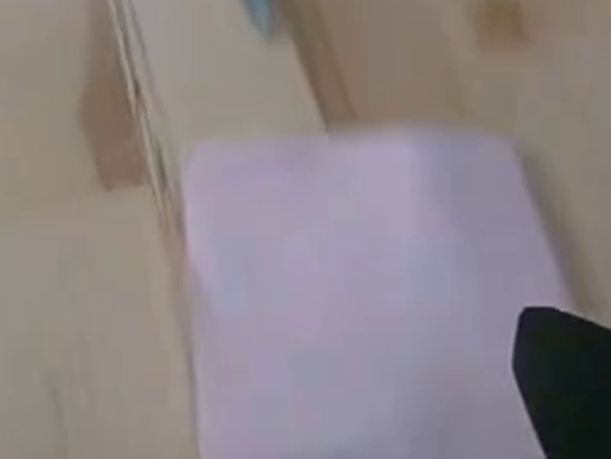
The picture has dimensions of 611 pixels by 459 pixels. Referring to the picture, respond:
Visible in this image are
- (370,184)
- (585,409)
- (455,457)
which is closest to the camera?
(585,409)

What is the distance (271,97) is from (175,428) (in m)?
0.09

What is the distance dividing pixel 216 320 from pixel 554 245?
79 millimetres

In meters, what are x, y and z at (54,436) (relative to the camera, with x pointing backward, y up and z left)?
(-0.164, -0.045, 0.054)

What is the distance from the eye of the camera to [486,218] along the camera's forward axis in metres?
0.18

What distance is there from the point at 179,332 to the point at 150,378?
12mm

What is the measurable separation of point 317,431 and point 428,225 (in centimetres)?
5.2

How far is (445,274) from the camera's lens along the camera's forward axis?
0.17 m

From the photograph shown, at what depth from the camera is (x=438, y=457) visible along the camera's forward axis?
159 mm

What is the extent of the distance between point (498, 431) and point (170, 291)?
7.6cm

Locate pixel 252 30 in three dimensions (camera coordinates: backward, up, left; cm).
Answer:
(-21.9, 5.6, 1.5)

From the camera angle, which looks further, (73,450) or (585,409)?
(73,450)

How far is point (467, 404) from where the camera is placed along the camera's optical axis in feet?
0.53

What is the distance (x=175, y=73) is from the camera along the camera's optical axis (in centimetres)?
21.2

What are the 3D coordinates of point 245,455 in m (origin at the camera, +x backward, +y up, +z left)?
(-0.156, -0.045, 0.012)

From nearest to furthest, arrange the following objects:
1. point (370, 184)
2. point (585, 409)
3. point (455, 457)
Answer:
point (585, 409) → point (455, 457) → point (370, 184)

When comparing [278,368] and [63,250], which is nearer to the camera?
[278,368]

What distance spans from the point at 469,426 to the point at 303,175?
64mm

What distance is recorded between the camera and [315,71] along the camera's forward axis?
213 millimetres

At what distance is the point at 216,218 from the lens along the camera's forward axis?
0.583ft

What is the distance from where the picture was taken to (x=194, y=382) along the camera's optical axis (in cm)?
17.1

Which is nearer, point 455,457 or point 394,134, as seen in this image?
point 455,457

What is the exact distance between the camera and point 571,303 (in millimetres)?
180
